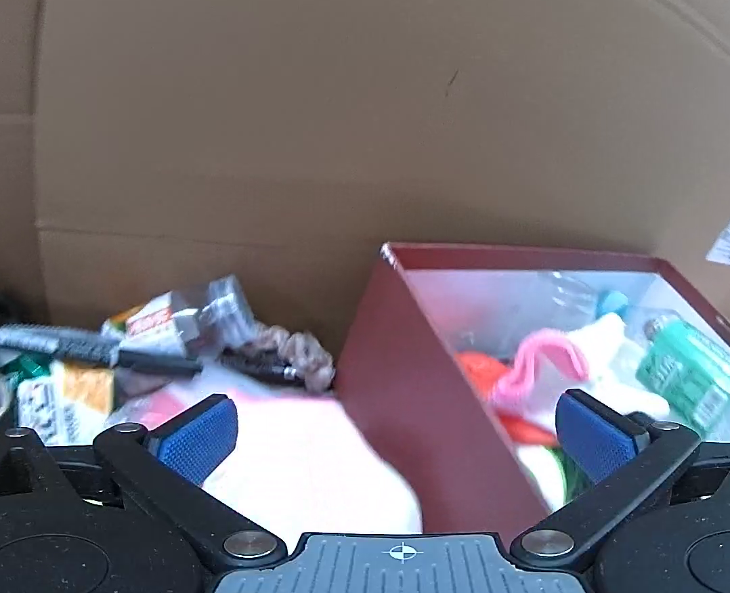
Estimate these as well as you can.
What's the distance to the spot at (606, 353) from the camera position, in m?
0.278
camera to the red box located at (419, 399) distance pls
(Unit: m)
0.227
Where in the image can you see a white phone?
White phone not visible.
